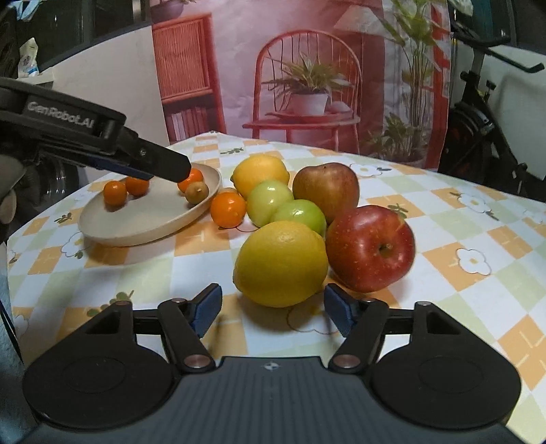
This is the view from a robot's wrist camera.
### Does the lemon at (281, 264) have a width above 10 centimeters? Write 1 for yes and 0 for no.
0

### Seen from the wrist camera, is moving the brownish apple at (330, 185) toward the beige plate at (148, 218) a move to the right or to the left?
left

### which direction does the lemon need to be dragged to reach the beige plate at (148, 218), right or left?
left

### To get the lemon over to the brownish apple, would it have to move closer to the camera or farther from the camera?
farther

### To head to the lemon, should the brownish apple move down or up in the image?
down

